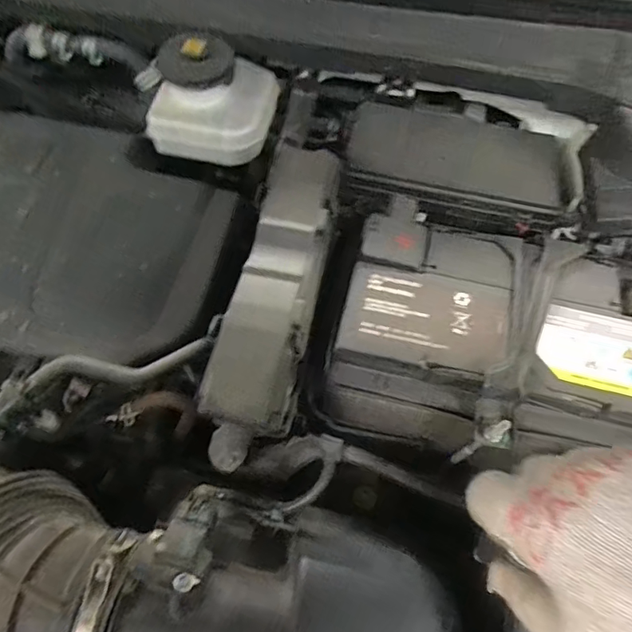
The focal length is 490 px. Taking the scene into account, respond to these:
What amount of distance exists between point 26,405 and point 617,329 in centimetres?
45.8

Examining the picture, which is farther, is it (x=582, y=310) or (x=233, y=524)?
(x=582, y=310)

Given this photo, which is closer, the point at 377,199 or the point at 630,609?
the point at 630,609

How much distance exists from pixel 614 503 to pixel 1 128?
61.9 centimetres

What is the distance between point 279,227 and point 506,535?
0.906 feet

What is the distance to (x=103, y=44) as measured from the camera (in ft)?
1.802

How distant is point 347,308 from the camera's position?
1.291ft

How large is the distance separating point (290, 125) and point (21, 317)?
0.348m

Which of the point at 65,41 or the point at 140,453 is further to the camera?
the point at 65,41

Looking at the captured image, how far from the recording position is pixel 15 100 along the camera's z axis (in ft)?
2.042

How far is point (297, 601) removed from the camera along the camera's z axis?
0.303 meters

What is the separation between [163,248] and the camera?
45.7 cm

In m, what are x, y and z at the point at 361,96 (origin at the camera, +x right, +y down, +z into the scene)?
(0.053, -0.261, 0.584)

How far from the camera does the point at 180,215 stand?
18.14 inches

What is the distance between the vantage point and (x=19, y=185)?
488 mm

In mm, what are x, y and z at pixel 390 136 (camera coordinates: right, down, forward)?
(77, -185, 506)

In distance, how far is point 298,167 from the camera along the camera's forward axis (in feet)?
1.407

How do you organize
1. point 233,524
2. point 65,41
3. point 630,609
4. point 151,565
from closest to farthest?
point 630,609 → point 151,565 → point 233,524 → point 65,41

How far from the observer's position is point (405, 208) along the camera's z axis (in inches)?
17.12

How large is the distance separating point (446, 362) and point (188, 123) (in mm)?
333

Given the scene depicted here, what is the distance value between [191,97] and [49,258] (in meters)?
0.199

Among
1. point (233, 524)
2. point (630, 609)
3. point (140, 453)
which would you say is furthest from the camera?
point (140, 453)

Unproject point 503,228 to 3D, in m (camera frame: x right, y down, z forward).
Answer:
(0.189, -0.088, 0.496)
